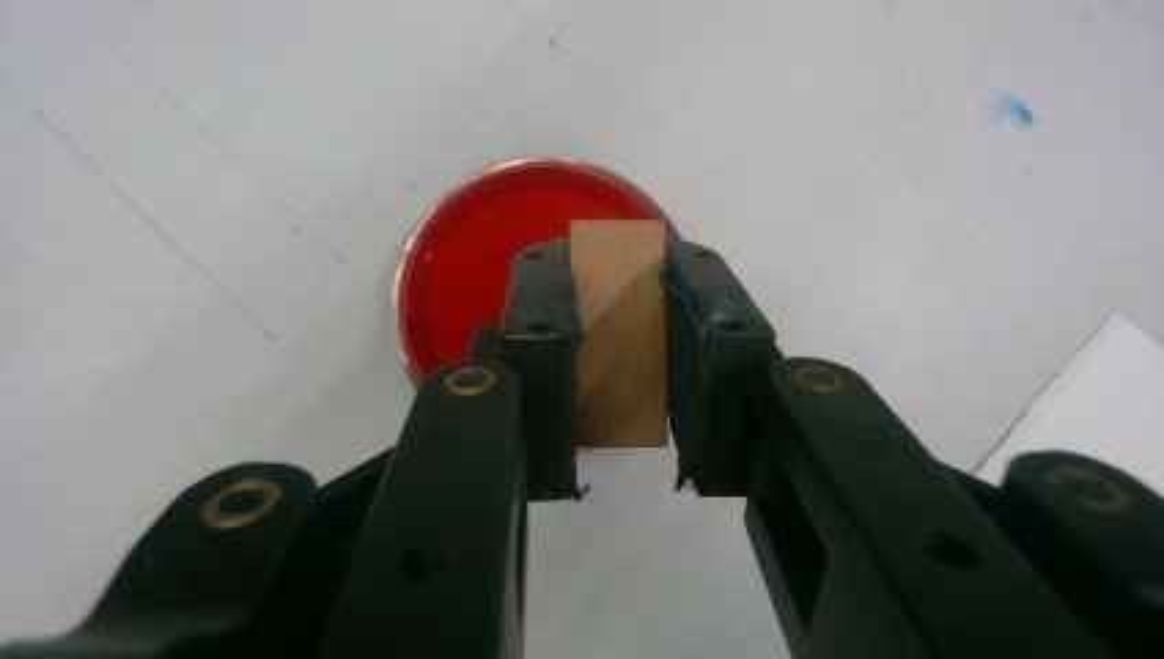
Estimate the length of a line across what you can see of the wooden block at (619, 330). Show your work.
Real size ≈ 3.8 cm
Edges: (619, 223), (619, 446)
Size in pixels = 446 - 223 = 223 px
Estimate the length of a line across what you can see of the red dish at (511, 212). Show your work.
Real size ≈ 6.6 cm
Edges: (398, 318), (604, 172)
Size in pixels = sqrt((604 - 398)^2 + (318 - 172)^2) = 252 px
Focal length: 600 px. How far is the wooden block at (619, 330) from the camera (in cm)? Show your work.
Distance = focal length * real size / size in pixels = 600 * 3.8 / 223 = 10.2 cm
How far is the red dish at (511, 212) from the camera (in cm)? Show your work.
Distance = focal length * real size / size in pixels = 600 * 6.6 / 252 = 15.7 cm
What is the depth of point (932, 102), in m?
0.174
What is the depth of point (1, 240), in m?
0.175
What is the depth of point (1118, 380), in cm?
16.4
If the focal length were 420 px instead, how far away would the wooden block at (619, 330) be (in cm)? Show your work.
Distance = focal length * real size / size in pixels = 420 * 3.8 / 223 = 7.2 cm
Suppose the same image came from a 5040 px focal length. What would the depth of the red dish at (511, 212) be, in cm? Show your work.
Distance = focal length * real size / size in pixels = 5040 * 6.6 / 252 = 132.0 cm
